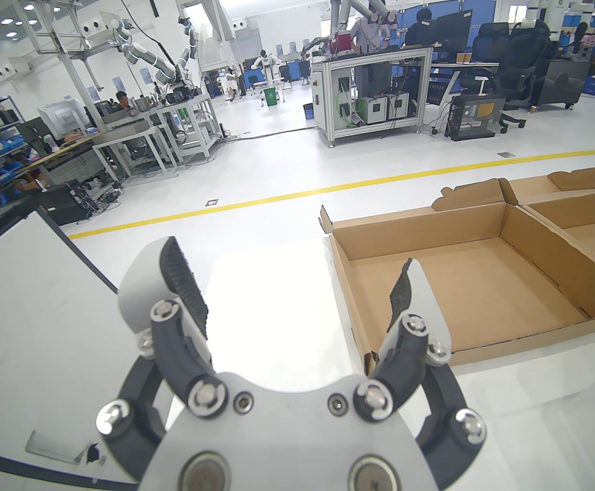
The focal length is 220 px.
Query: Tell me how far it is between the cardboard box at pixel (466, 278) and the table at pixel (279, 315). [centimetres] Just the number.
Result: 30.0
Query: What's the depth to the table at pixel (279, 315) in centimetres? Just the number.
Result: 35.3
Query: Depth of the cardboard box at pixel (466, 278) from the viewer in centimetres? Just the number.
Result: 33.9
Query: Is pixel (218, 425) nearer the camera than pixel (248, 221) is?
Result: Yes
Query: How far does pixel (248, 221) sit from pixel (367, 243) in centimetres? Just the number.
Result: 158.0
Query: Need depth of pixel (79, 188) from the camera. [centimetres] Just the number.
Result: 244.0
